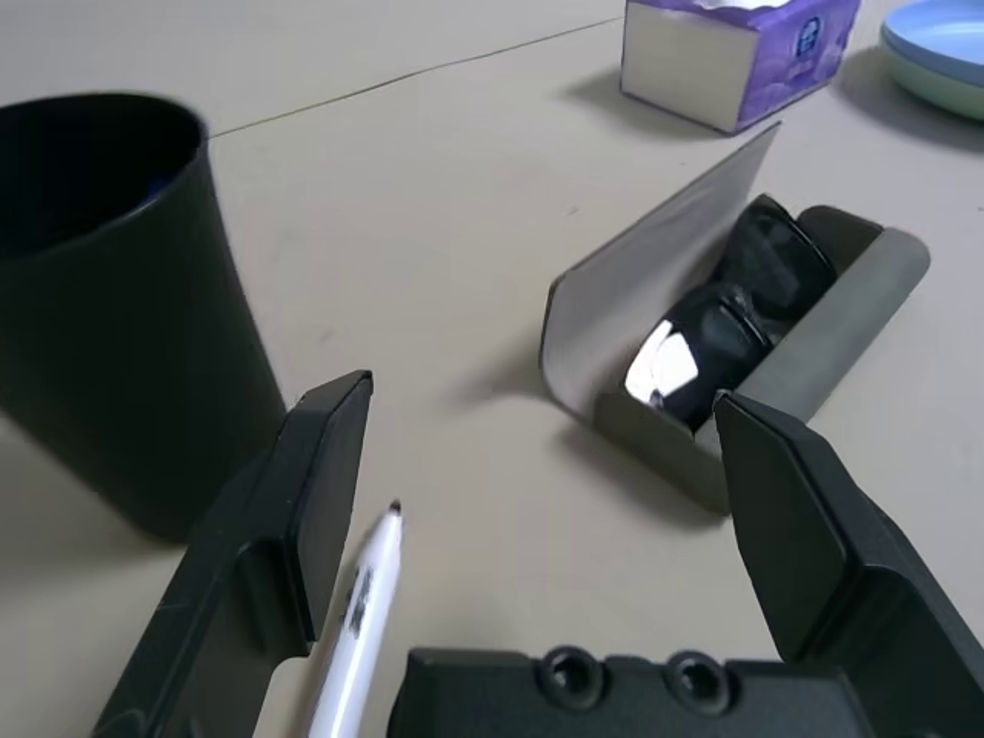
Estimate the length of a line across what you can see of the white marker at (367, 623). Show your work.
True size ≈ 1.2 cm
Edges: (344, 617), (384, 628)
Size in pixels = √((384 - 344)² + (628 - 617)²) = 41 px
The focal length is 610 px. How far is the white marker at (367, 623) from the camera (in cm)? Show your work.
Distance from the camera = focal length · true size / size in pixels = 610 · 1.2 / 41 = 17.9 cm
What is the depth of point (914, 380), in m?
0.232
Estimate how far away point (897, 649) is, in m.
0.076
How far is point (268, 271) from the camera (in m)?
0.307
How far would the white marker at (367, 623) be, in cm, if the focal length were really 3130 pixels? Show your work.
Distance from the camera = focal length · true size / size in pixels = 3130 · 1.2 / 41 = 91.6 cm
